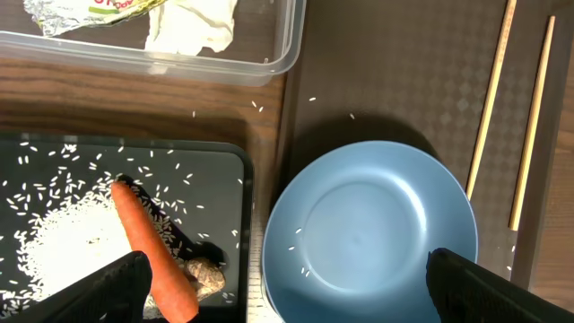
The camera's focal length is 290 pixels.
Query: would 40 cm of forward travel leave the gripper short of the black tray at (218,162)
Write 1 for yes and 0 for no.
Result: 0
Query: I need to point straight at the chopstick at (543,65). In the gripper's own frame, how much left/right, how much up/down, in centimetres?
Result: 28.6 cm right / 2.6 cm up.
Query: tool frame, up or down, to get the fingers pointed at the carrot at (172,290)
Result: Down.
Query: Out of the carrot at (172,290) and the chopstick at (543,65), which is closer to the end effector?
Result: The carrot.
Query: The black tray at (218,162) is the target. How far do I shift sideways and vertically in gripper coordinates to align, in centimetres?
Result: 6.9 cm left / 5.4 cm down.
